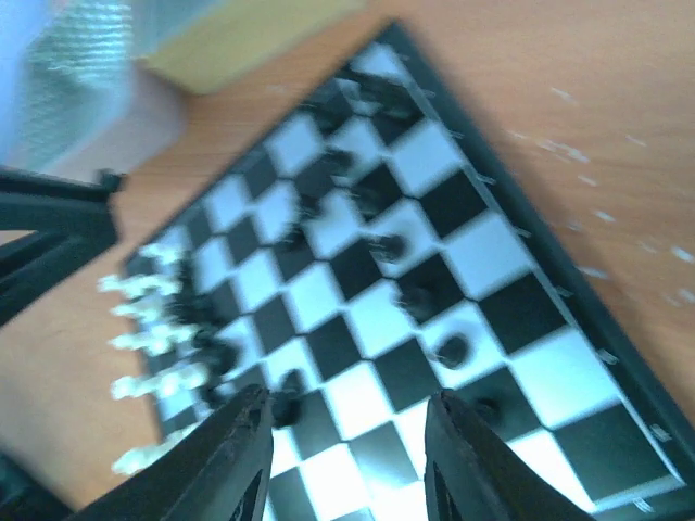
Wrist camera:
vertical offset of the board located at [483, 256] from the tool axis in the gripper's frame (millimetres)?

Down by 21 mm.

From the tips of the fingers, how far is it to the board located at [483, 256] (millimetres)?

130 mm.

